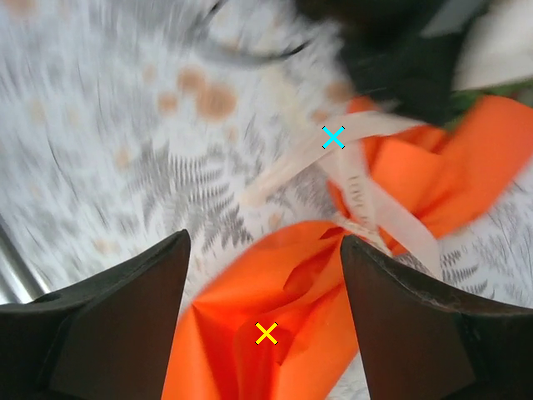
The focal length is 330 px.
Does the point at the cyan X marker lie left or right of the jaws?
right
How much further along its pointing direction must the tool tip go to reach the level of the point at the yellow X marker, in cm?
0.9
